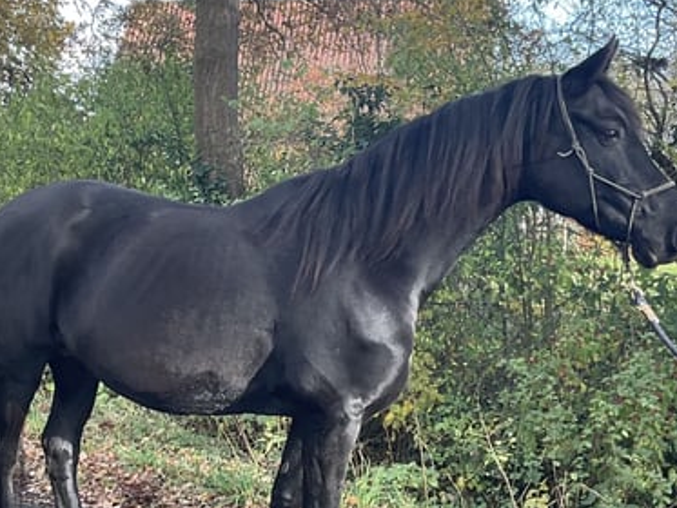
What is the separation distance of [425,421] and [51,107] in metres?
4.92

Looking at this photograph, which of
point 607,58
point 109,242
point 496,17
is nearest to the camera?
point 607,58

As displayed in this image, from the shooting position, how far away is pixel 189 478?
5404mm

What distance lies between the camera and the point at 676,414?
4930 millimetres

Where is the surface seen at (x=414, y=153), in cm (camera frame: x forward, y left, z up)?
(330, -26, 35)

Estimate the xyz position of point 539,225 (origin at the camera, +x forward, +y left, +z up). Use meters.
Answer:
(5.63, -1.19, 0.17)

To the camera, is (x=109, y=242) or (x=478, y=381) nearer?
(x=109, y=242)

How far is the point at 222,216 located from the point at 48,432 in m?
1.29

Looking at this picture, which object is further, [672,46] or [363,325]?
[672,46]

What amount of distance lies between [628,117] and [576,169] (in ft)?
0.80

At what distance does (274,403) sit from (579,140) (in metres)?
1.42

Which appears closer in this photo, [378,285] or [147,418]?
[378,285]

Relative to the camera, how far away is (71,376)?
3.95m

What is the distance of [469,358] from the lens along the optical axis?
5.63 metres

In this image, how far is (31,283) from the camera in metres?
3.76

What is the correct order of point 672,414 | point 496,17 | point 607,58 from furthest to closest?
point 496,17 → point 672,414 → point 607,58

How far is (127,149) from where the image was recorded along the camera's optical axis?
7.97 m

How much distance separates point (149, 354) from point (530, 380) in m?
2.56

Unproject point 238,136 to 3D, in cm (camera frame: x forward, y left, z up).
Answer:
(757, 83, 96)

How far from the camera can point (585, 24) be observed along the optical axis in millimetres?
5654

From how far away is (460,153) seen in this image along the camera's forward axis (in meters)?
3.25

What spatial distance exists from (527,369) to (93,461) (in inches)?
111

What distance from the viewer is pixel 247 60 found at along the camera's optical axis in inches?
317
